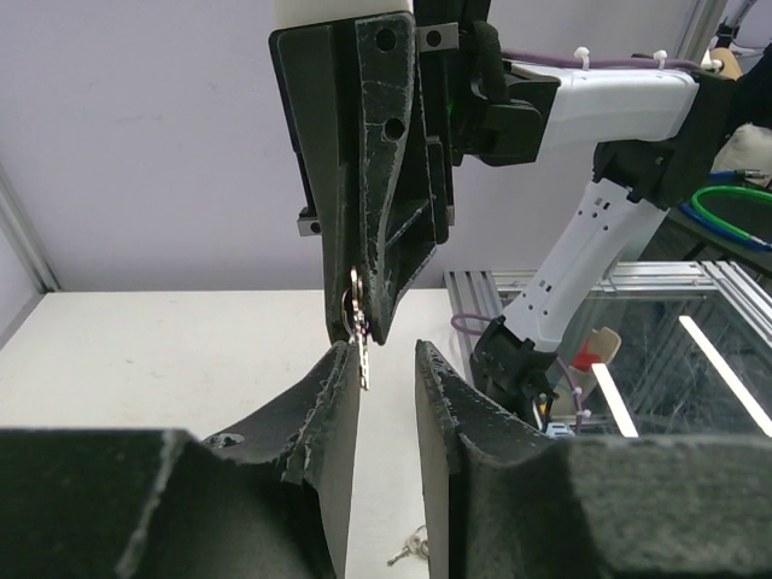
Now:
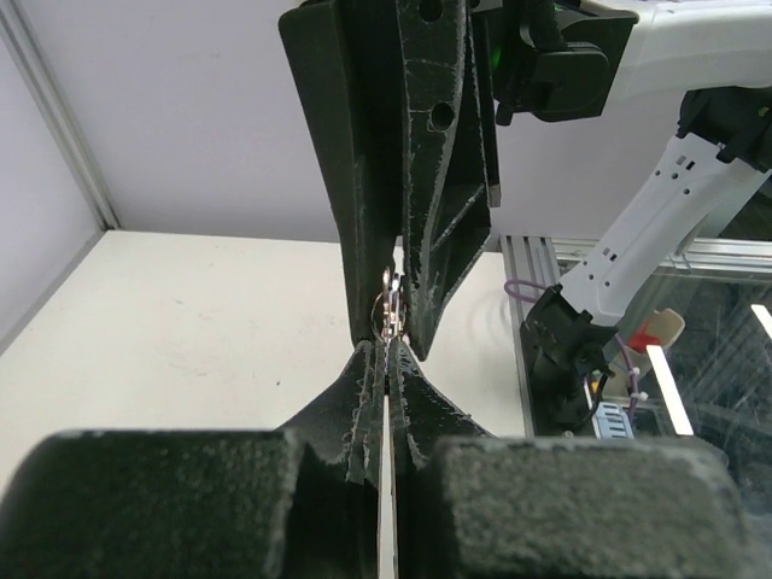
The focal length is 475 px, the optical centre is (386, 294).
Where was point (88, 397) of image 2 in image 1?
hidden
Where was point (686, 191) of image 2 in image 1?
[605, 227]
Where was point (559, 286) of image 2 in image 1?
[502, 317]
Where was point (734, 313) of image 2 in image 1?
[659, 328]
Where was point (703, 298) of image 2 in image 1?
[631, 317]
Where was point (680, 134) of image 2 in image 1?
[596, 179]
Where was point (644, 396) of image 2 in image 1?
[588, 413]
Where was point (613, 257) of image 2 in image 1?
[548, 288]
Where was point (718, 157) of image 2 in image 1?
[628, 198]
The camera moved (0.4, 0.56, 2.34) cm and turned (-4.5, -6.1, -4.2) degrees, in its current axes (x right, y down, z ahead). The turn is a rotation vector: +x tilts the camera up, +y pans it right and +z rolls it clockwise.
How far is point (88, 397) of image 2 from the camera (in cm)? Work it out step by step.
In image 1: hidden, so can't triangulate
Depth by eye ≈ 59.3 cm
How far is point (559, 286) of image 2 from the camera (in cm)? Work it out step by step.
In image 1: (502, 317)
Lens distortion: small
With the camera's turn undone = (502, 317) rotated by (4.5, 6.1, 4.2) degrees = (556, 290)
Shift in y = 290 − 286 = 4 px, too small to triangulate
Depth by eye ≈ 52.5 cm
